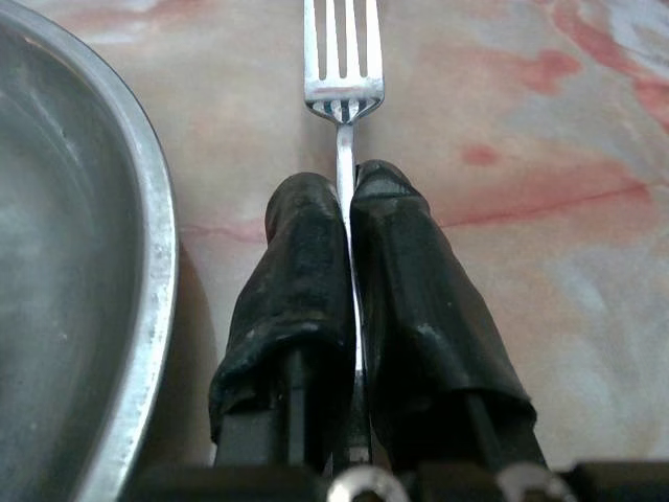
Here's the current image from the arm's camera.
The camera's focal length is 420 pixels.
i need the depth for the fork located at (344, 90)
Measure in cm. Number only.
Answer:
13.2
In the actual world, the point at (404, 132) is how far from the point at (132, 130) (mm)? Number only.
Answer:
91
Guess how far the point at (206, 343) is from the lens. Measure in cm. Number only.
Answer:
9.3
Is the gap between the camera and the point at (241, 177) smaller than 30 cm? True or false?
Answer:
True.
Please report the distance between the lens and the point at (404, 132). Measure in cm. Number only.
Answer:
14.9
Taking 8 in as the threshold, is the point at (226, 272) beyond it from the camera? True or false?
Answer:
False.
